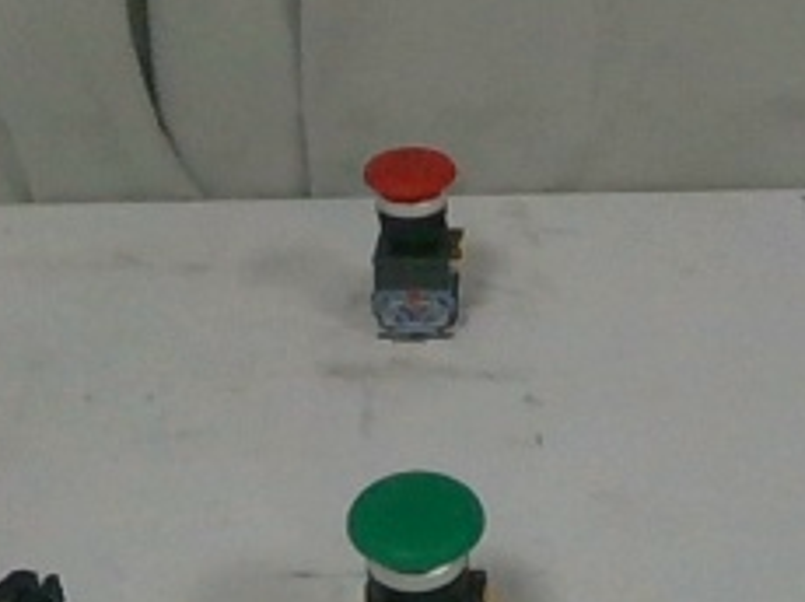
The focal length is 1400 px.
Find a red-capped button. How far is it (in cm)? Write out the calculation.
Pixel: (411, 176)
Edges: (365, 176), (456, 176)
Size in the image = 456 - 365 = 91 px
Real size ≈ 3.7 cm
Distance from the camera = focal length × real size / size in the image = 1400 × 3.7 / 91 = 56.9 cm
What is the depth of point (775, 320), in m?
0.608
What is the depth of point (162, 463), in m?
0.536
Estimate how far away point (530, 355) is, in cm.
58.8
